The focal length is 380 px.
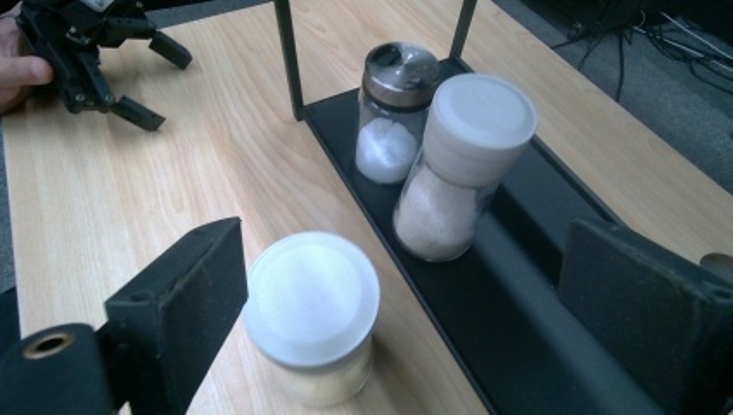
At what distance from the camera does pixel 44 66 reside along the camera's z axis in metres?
0.307

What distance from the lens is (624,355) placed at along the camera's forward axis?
0.076 m

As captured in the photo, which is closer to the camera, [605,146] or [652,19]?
[605,146]

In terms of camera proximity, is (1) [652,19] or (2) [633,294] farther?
(1) [652,19]

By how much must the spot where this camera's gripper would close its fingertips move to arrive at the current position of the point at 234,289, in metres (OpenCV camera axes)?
(-0.040, 0.011, -0.022)

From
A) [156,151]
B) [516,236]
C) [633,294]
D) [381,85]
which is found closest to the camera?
[633,294]

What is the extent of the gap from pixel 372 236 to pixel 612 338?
0.243 m

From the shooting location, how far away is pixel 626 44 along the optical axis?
1562 millimetres

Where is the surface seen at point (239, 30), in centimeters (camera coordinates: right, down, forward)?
(-15.3, -21.9, 45.6)

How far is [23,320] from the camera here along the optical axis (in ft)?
0.870

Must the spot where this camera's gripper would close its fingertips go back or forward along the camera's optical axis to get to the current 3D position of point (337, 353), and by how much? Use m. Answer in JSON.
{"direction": "forward", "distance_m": 0.027}

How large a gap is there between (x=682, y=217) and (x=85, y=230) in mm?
524

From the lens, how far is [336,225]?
0.320 meters

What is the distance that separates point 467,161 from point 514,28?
392 millimetres

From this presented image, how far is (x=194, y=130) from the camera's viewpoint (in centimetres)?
36.8

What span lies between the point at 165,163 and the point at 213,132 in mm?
54

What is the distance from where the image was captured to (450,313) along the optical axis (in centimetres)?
27.6

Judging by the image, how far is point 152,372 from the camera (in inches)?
2.43

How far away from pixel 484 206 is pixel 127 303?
22.2 cm

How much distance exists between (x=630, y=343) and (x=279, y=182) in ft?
0.988

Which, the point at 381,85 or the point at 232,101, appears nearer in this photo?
the point at 381,85

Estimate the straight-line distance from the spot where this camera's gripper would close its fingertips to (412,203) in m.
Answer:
0.149

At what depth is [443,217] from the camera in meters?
0.248

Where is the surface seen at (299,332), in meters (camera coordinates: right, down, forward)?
(-0.025, 0.047, 0.142)

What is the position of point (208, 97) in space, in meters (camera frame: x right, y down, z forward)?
(-0.164, -0.118, 0.393)

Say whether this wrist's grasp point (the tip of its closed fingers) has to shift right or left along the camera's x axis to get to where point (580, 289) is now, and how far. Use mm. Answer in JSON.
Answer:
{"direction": "right", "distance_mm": 42}

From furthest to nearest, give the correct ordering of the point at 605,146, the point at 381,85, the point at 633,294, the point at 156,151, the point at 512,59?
the point at 512,59 > the point at 605,146 > the point at 156,151 > the point at 381,85 > the point at 633,294
